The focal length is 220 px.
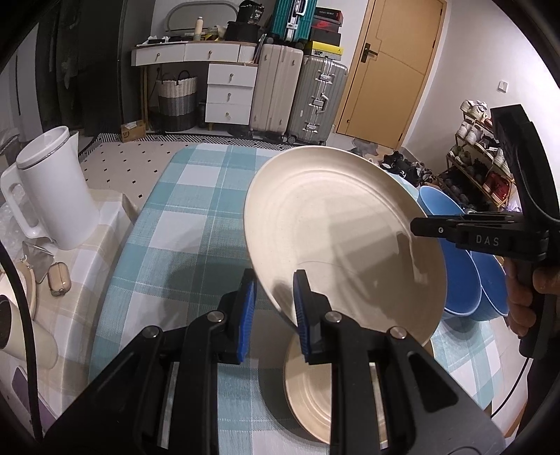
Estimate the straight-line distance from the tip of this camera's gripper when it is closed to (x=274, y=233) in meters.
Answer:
0.044

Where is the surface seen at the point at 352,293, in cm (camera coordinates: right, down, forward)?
(6.7, 6.5, 16.7)

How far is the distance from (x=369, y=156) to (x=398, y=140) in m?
0.888

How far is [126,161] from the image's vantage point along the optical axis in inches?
55.24

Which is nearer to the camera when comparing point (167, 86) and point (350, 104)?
point (167, 86)

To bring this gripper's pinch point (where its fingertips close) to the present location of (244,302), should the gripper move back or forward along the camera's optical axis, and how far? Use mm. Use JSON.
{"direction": "back", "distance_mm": 42}

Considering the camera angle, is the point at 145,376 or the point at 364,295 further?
the point at 364,295

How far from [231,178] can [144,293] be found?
0.321 meters

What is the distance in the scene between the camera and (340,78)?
1.530 m

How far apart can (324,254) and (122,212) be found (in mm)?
571

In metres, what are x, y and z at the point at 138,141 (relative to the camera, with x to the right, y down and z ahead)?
(-1.291, -0.728, 1.652)

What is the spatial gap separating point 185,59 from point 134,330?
1.962 metres

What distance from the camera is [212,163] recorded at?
1.713ft

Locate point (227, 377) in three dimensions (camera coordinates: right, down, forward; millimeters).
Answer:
(-56, 193, 202)

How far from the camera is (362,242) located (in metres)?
0.199

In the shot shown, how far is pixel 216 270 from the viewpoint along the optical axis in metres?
0.313

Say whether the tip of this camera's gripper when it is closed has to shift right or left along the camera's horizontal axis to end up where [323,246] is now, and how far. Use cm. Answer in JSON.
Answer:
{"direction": "right", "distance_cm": 4.4}

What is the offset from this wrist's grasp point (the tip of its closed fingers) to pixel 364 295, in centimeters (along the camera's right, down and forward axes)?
(8.0, 3.4, 3.9)

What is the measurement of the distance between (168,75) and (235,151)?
1964mm

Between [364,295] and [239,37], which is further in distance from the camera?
[239,37]

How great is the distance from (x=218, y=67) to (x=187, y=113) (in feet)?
1.807

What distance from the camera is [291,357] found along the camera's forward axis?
0.709ft

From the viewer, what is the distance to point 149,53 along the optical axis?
121.4 centimetres

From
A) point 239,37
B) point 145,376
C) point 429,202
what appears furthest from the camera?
point 239,37

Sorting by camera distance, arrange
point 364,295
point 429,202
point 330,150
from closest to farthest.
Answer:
point 364,295 < point 330,150 < point 429,202

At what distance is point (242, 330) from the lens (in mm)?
74

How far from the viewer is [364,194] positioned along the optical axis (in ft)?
0.731
